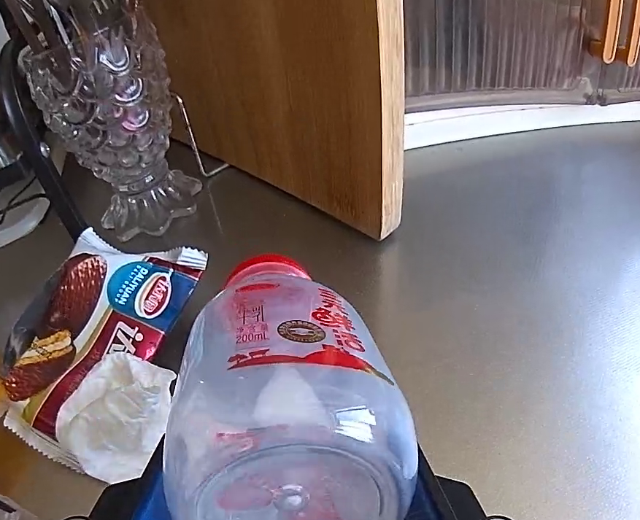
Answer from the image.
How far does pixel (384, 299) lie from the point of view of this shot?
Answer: 21.2 cm
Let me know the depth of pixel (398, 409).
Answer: 8.7 cm
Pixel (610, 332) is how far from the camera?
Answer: 18.9 cm
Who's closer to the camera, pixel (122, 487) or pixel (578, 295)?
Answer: pixel (122, 487)
